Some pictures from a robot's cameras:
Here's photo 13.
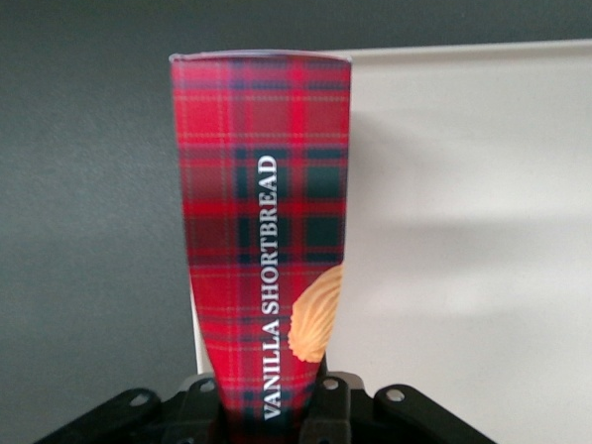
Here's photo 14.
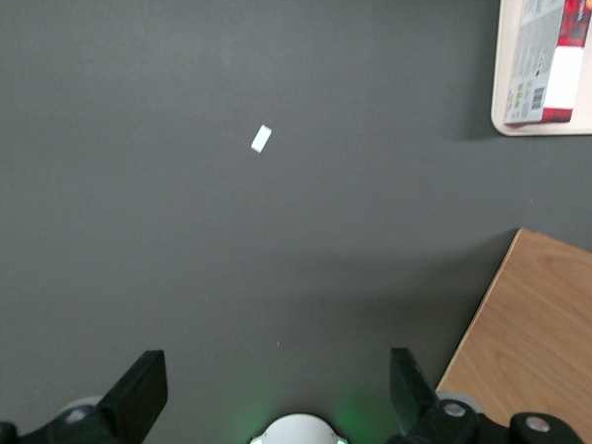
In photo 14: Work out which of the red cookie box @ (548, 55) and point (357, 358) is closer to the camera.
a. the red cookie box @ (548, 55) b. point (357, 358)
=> a
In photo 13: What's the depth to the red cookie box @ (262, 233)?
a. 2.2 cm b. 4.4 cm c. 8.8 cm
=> c
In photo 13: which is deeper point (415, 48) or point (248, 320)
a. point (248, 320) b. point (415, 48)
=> b
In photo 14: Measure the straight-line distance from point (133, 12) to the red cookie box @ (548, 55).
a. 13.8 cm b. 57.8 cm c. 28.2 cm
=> b
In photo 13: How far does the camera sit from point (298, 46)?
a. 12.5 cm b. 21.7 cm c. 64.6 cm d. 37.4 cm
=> b
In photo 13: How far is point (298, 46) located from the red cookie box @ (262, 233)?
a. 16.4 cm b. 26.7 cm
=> a
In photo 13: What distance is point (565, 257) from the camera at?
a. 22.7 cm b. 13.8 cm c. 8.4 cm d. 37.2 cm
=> a
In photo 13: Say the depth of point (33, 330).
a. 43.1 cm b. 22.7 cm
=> b
